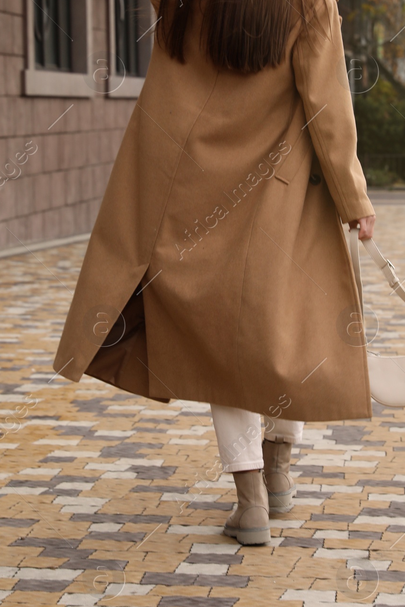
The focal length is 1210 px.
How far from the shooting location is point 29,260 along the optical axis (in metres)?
10.6

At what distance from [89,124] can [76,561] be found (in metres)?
10.6

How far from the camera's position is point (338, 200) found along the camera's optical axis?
334 centimetres

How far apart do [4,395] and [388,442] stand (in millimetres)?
1730

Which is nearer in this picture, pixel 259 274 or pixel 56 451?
pixel 259 274

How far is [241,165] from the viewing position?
3.36 m

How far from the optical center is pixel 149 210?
3426mm

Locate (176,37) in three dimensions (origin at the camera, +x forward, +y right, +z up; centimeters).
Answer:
(340, -7, 75)

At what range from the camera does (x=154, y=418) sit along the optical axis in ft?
16.4

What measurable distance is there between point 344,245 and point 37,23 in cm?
943

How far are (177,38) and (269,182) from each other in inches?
19.4

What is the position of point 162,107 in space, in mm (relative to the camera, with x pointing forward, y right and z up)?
(3414, -114, 557)

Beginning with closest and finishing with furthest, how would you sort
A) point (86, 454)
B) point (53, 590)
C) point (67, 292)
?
1. point (53, 590)
2. point (86, 454)
3. point (67, 292)

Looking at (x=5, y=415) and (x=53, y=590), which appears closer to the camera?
(x=53, y=590)

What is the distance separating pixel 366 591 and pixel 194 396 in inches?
27.8

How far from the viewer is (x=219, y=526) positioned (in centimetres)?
360

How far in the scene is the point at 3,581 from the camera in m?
3.13

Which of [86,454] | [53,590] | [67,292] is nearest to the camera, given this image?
[53,590]

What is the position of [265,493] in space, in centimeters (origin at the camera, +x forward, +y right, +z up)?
(348, 18, -54)

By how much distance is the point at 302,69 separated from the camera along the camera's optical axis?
10.9 feet

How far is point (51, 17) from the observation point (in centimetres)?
1266

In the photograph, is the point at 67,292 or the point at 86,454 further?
the point at 67,292

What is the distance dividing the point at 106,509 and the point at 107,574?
58cm
